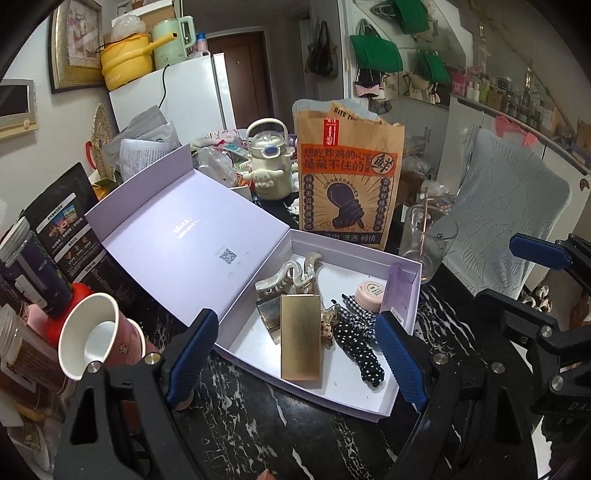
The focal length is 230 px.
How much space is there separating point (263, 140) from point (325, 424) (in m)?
0.523

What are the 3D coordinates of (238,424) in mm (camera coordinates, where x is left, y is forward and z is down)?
(69, 211, 215)

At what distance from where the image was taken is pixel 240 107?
313.8 cm

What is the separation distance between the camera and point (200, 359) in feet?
0.282

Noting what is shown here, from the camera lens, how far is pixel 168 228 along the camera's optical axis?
0.989ft

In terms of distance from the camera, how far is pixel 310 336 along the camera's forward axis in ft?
0.772

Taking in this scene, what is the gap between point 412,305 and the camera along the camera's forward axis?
0.275 meters

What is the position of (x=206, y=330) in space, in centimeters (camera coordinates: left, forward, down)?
(4.2, 9.7, 3.8)

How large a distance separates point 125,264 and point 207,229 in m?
0.136

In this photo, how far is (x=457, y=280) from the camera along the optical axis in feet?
1.095

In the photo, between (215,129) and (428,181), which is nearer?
(215,129)

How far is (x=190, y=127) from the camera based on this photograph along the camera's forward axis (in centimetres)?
77.7

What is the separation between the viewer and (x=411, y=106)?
168.2 centimetres

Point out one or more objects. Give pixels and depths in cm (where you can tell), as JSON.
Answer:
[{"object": "glass", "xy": [428, 241]}, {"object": "tray", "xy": [332, 403], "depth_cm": 19.0}]

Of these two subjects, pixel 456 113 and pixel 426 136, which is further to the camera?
pixel 426 136

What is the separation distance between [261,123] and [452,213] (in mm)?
734

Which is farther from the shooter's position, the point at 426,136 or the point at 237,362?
the point at 426,136
